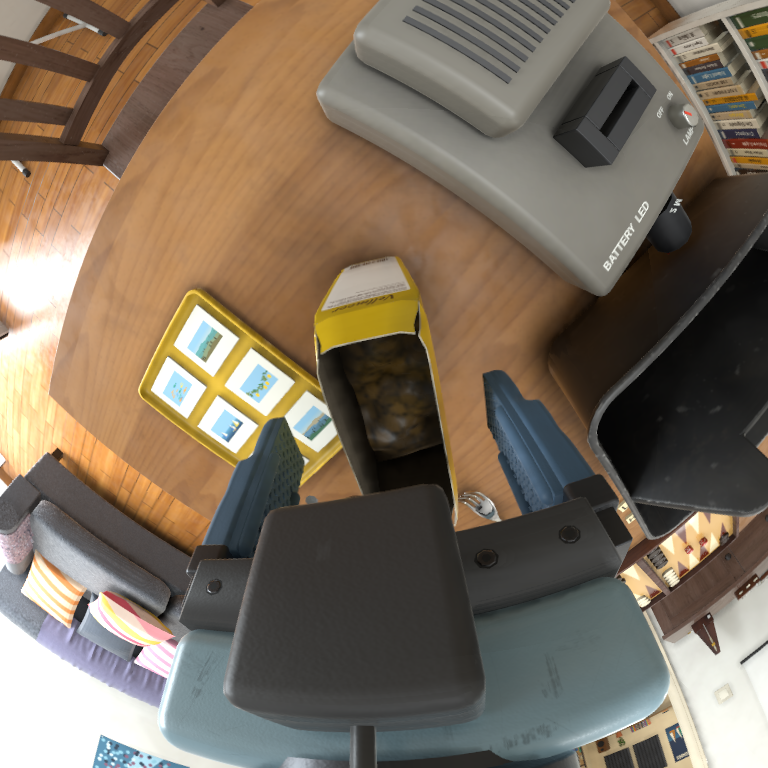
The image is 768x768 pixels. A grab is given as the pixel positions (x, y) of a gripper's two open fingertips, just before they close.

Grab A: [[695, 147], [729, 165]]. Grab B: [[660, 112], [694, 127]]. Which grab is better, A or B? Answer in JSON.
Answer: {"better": "B", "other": "misses"}

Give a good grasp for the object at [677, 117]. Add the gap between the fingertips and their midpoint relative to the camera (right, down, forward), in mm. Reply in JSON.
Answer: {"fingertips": [[668, 91], [686, 142]], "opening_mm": 41, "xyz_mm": [215, -195, 137]}

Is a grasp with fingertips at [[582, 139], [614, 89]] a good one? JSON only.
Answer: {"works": false, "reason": "too_narrow"}

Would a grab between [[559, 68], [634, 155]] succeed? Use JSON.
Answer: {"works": true}

